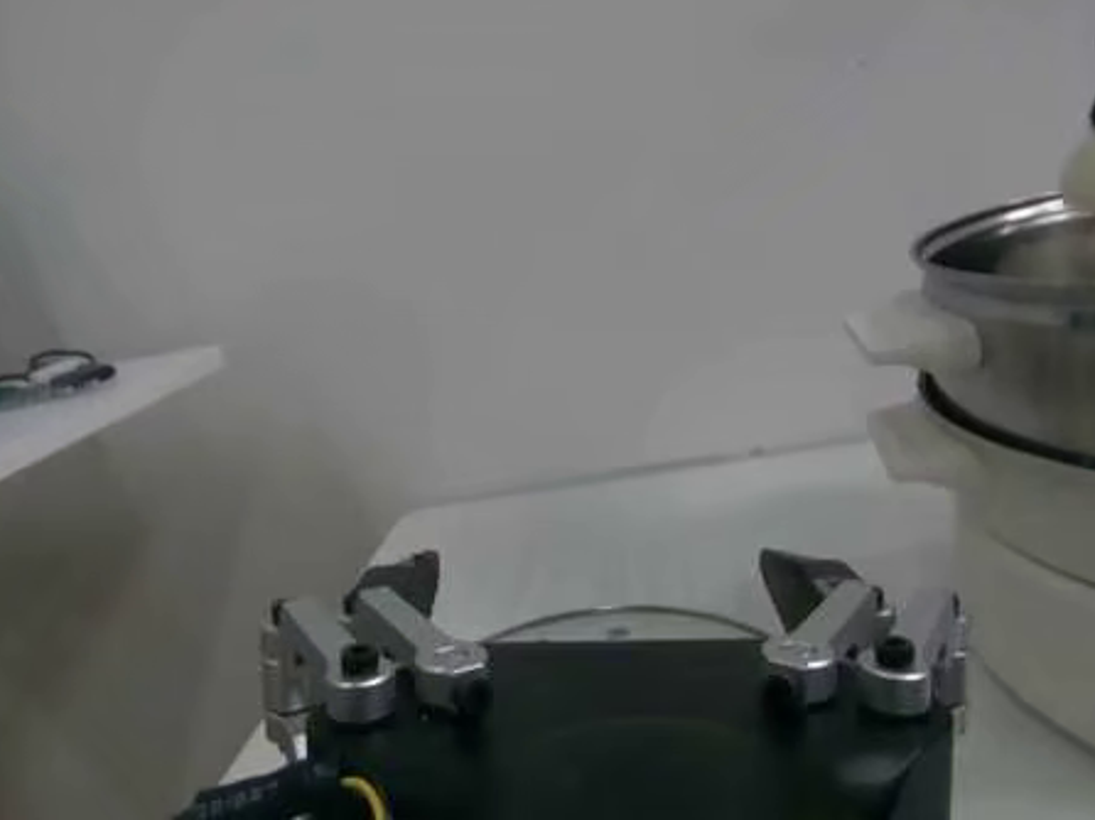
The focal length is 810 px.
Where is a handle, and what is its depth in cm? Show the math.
Pixel: (909, 335)
Opposite edges: (848, 332), (975, 332)
Size in the image = 975 - 848 = 127 px
Real size ≈ 5.6 cm
Depth = focal length × real size / size in the image = 810 × 5.6 / 127 = 35.7 cm
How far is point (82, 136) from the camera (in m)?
0.746
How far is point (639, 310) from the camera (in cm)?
73.1
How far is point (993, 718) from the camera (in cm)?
38.9
